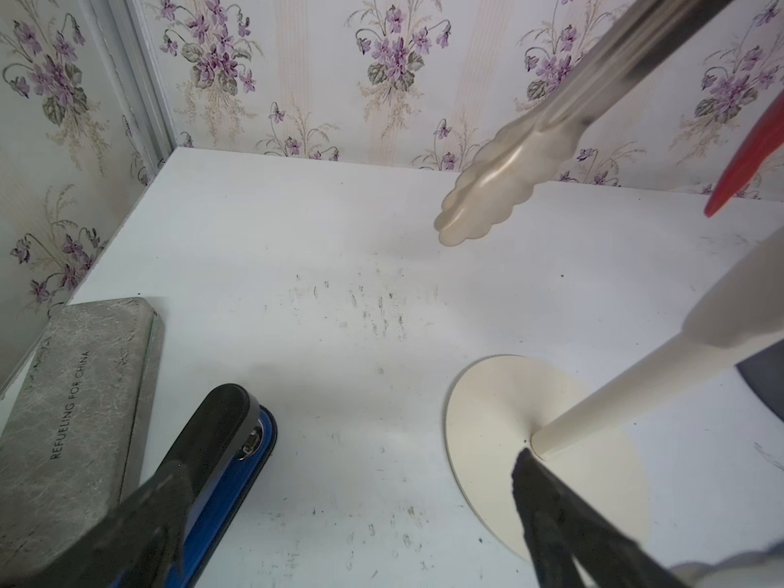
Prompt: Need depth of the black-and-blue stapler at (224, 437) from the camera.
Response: 7.1 in

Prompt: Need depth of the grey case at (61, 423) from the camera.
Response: 7.8 in

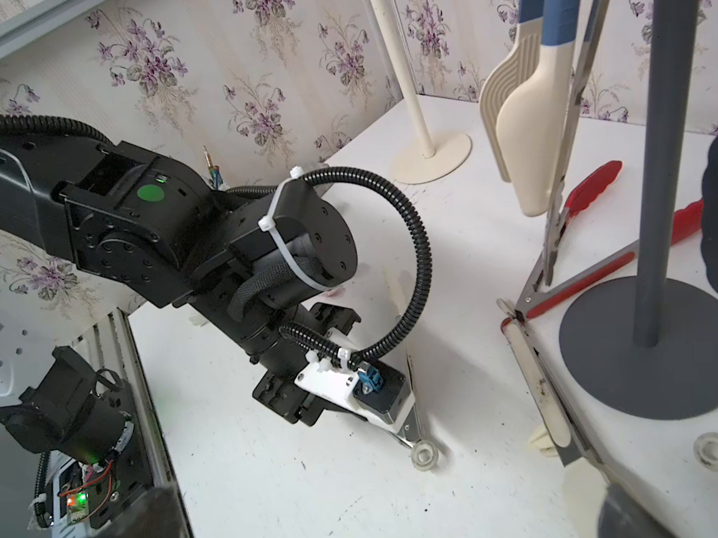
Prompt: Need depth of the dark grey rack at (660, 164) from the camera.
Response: 9.9 in

